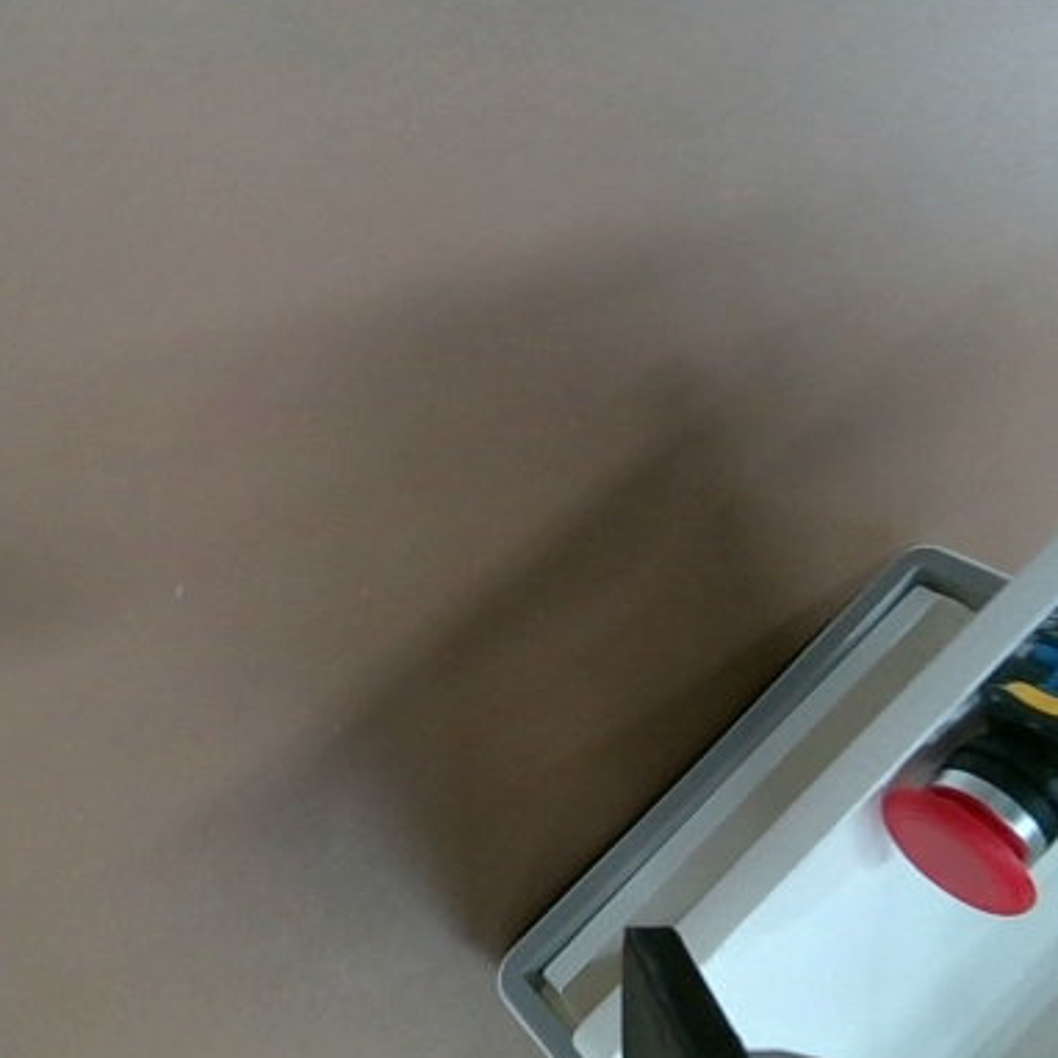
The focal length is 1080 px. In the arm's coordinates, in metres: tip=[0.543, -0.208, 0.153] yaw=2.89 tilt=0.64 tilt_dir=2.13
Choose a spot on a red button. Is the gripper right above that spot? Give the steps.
Red button: at (995, 801)
Spot straight below the gripper: (52, 528)
Error right in the image ≈ 0.230 m
Error up in the image ≈ -0.091 m
Image right, in the arm's axes = (cos(yaw), sin(yaw)) = (cos(2.89), sin(2.89)) = (-0.969, 0.249)
Image up, in the arm's axes = (-sin(yaw), cos(yaw)) = (-0.249, -0.969)
Move = error right × image right + error up × image up = 0.230 × (-0.969, 0.249) + (-0.091) × (-0.249, -0.969) = (-0.200, 0.145) m
Target = tip + move = (0.543, -0.208) + (-0.200, 0.145) = (0.343, -0.063) m
Length of the move = √((-0.200)² + 0.145²) = 0.247 m
Lined up (within 0.02 m)? 0.247 ≥ 0.02, so no
